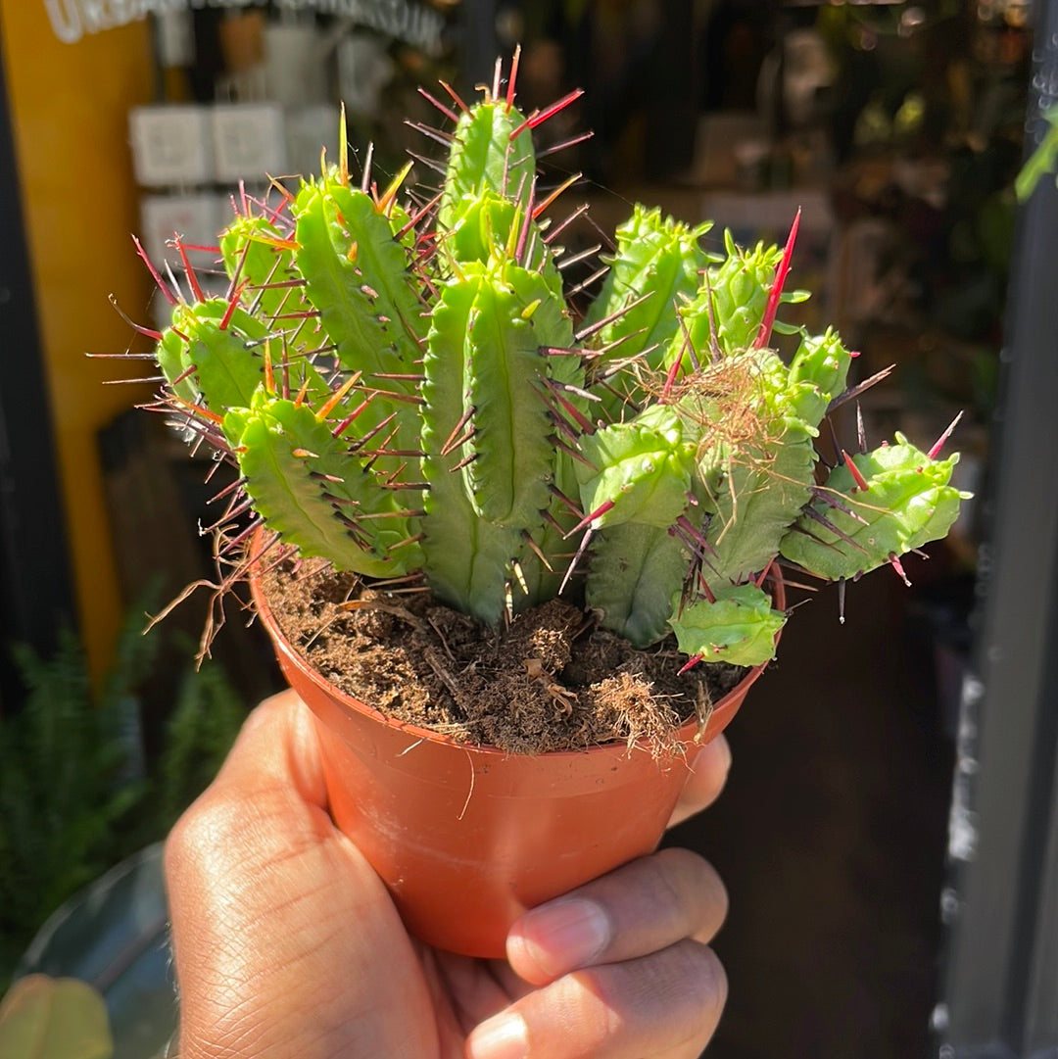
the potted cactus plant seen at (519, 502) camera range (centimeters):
28
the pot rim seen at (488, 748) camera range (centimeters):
28
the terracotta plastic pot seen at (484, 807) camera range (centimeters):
30
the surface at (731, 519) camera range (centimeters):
26
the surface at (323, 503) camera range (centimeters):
27
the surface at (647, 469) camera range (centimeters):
25
